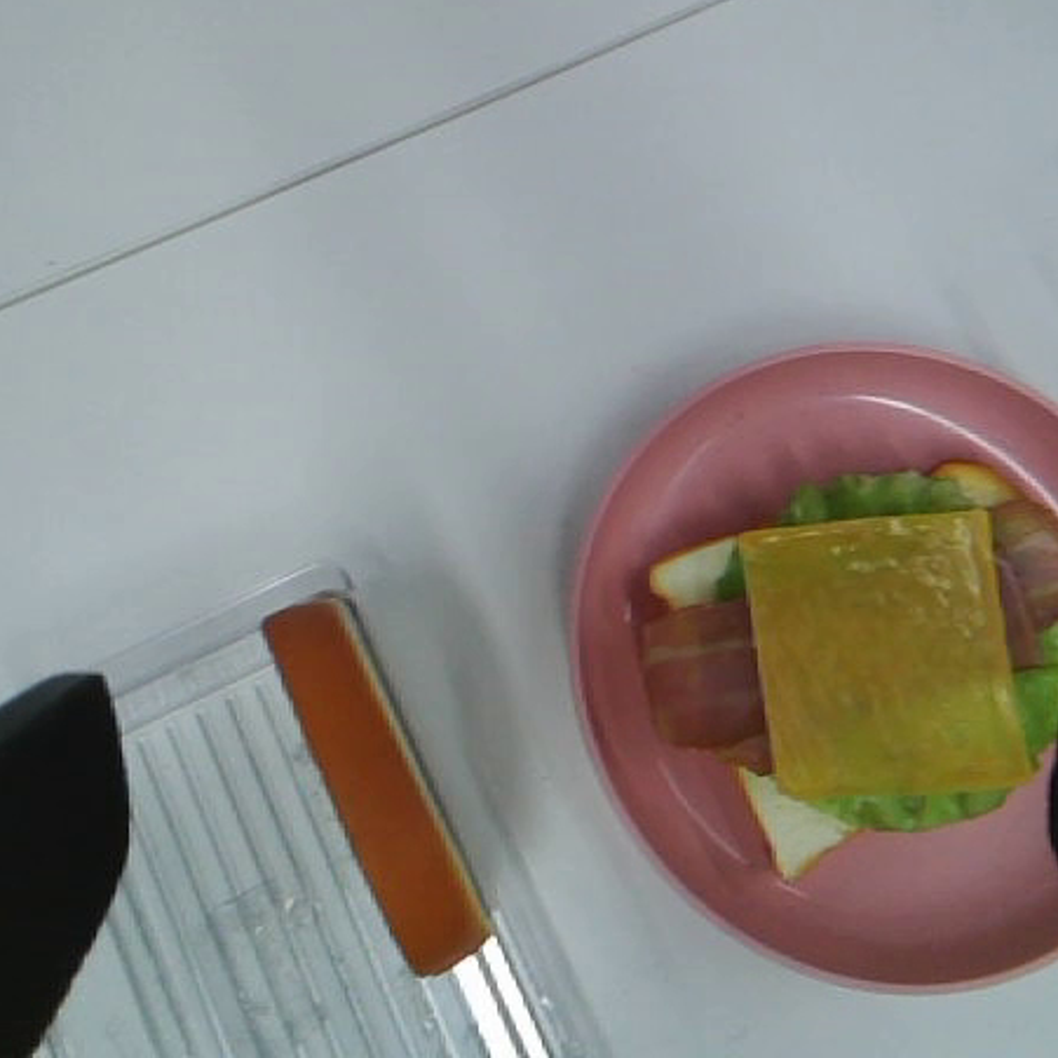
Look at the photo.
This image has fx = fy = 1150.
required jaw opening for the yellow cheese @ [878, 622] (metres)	0.08
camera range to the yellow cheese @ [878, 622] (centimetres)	38
